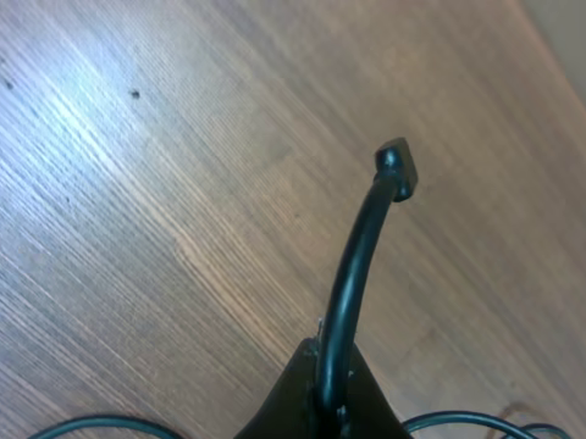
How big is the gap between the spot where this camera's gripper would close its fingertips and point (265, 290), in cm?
16.1

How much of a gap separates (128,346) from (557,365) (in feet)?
1.093

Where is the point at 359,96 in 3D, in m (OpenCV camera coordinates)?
(0.050, -0.092, 0.293)

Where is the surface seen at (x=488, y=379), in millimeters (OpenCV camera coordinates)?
(153, 125, 293)

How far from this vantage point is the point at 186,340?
236mm

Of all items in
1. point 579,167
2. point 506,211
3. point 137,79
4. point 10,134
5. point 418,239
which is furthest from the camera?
point 579,167

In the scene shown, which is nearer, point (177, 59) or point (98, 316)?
point (98, 316)

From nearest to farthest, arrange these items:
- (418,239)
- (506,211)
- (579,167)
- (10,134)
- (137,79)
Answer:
1. (10,134)
2. (137,79)
3. (418,239)
4. (506,211)
5. (579,167)

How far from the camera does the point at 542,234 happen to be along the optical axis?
0.330 m

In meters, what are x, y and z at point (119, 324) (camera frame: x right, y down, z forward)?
(-0.095, 0.058, 0.228)

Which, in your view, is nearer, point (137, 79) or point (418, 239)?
point (137, 79)

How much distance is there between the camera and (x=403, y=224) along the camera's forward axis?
28.9 cm

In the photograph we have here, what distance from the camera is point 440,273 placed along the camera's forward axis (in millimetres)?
293

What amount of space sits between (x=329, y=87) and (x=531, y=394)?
294 mm

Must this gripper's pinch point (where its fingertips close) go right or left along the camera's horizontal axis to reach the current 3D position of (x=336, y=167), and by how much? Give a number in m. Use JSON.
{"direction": "right", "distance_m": 0.023}

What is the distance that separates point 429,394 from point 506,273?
0.388 feet

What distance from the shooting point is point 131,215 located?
9.34 inches

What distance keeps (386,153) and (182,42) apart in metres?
0.190

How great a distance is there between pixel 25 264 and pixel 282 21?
0.220 m

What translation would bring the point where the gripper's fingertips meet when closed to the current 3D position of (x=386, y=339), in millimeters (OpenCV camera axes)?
(57, 51, 178)

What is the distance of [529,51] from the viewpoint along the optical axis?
354mm

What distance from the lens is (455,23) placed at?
1.087ft

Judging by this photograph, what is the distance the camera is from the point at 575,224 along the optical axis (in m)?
0.343

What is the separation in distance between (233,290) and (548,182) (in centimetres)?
29.6

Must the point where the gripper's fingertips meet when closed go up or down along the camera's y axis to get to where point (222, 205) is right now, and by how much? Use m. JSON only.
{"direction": "up", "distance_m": 0.043}

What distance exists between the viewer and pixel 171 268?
0.240 m

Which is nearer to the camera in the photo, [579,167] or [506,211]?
[506,211]
